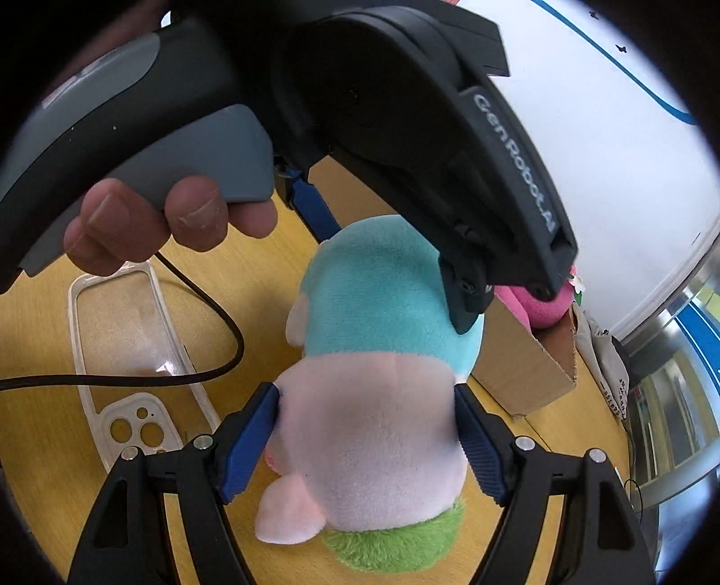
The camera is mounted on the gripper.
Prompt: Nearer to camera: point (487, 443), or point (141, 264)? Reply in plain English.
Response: Looks like point (487, 443).

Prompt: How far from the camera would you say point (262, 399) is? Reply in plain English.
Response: Looks like 9.8 centimeters.

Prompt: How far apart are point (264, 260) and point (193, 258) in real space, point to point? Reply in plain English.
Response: It's about 6.7 centimeters.

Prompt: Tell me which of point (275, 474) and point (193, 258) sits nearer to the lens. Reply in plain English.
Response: That's point (275, 474).

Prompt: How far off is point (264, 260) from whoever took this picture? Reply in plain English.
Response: I'd say 24.6 centimeters.

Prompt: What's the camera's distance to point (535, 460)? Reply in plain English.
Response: Estimated at 5.9 centimeters.

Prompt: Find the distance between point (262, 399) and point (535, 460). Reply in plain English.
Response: Approximately 9.5 centimeters.

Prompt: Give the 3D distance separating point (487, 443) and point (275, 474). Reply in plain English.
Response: Around 13.3 centimeters.

